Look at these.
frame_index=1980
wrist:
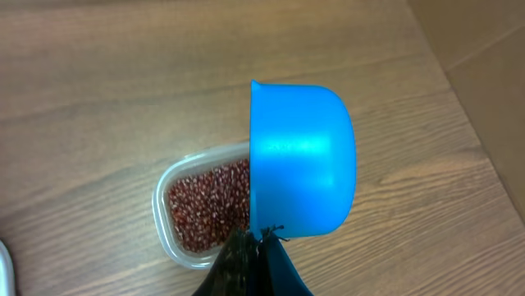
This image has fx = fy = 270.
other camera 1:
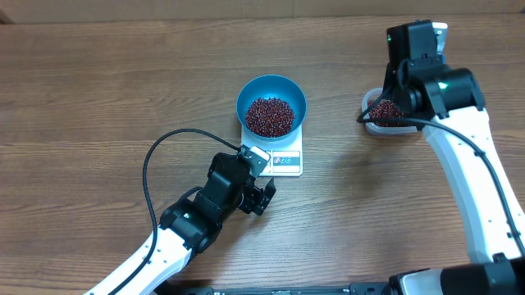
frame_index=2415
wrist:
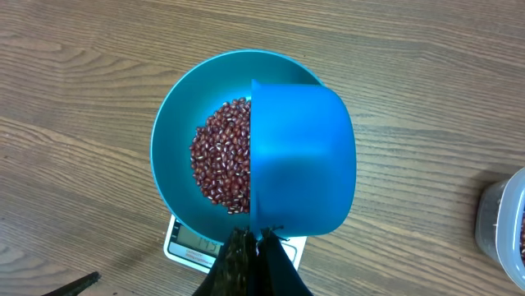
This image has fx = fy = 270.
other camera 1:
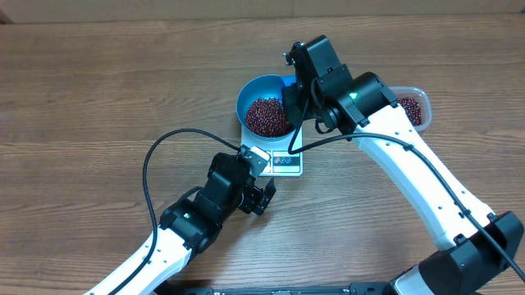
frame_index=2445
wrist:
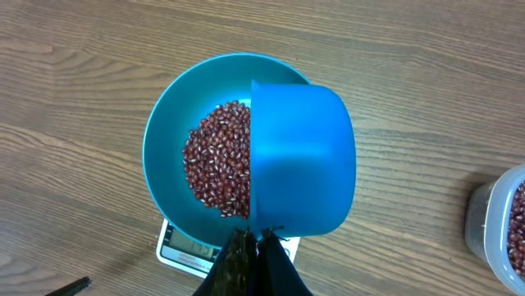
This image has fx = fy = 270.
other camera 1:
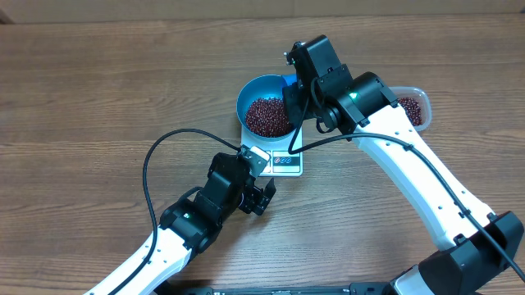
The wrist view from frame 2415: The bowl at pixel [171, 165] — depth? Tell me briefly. Somewhere near 10.0 in.
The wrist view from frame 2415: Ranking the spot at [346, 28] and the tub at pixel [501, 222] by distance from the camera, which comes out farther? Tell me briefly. The spot at [346, 28] is more distant.
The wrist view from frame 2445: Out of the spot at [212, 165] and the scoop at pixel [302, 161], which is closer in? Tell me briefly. The scoop at pixel [302, 161] is nearer the lens.
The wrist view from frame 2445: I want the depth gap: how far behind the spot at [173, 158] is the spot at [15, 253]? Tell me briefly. Just about 2.9 in.
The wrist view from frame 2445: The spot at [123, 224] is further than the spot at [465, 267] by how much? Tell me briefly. Approximately 1.9 in.
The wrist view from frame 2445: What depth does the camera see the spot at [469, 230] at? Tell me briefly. The spot at [469, 230] sits about 10.7 in away.
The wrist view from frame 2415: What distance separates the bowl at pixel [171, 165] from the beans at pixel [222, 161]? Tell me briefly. About 1.9 in apart.
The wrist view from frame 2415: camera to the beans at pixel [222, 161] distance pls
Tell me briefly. It's about 10.5 in away.
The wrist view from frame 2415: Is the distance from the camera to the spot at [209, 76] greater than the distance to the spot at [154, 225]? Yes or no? No
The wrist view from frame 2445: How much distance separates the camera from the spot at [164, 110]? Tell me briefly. Close to 9.7 in.
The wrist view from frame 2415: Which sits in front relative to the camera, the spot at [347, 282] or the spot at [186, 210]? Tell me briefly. Should be the spot at [186, 210].
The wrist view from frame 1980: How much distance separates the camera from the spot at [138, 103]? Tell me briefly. I'd estimate 14.3 in.
